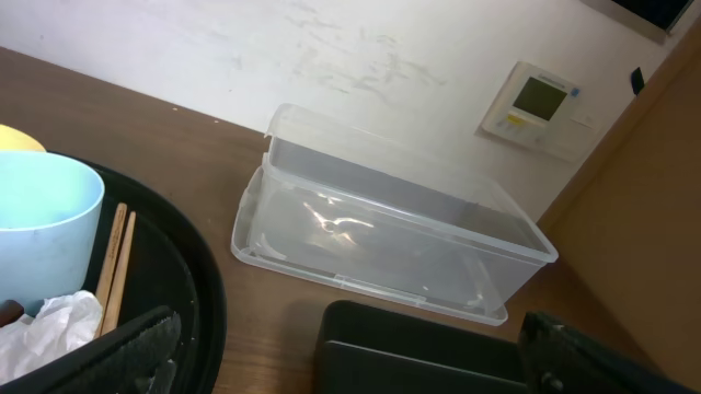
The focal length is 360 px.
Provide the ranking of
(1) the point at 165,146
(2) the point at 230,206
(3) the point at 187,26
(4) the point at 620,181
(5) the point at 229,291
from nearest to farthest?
1. (5) the point at 229,291
2. (2) the point at 230,206
3. (1) the point at 165,146
4. (3) the point at 187,26
5. (4) the point at 620,181

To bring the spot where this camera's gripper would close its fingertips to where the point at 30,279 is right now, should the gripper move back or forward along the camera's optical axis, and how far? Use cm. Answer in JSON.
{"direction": "forward", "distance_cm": 10.2}

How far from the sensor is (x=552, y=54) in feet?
1.888

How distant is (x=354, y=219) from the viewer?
318 mm

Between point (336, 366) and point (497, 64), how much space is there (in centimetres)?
52.5

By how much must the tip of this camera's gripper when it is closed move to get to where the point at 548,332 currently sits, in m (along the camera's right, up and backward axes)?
(0.047, 0.003, 0.013)

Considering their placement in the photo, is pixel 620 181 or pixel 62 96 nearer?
pixel 62 96

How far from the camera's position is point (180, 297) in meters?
0.275

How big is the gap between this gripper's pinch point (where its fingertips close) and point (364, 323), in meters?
0.207

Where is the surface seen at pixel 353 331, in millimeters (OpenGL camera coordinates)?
(5, -111, -292)

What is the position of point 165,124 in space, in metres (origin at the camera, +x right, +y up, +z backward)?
(-0.258, 0.102, -0.504)

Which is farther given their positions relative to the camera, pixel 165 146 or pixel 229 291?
pixel 165 146

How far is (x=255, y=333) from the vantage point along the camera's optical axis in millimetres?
280

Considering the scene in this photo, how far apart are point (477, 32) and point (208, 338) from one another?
1.816 ft

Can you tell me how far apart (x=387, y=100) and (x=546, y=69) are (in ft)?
0.883

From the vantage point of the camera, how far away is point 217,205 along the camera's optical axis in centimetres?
39.7

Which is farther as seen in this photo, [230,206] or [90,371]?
[230,206]

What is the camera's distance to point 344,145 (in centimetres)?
47.3

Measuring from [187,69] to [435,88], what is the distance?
39.5cm

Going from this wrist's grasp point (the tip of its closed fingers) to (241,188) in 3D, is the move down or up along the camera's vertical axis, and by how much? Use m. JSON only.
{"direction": "up", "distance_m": 0.044}

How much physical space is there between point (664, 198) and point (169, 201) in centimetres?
70.4

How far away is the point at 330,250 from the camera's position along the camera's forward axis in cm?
34.3

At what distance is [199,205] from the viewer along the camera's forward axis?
0.385 meters

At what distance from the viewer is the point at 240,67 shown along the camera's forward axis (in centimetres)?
54.9

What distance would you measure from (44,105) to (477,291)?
0.556 m

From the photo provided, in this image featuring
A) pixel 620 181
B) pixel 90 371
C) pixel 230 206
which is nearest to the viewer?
pixel 90 371

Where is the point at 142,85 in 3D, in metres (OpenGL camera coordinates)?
(-0.319, 0.172, -0.551)
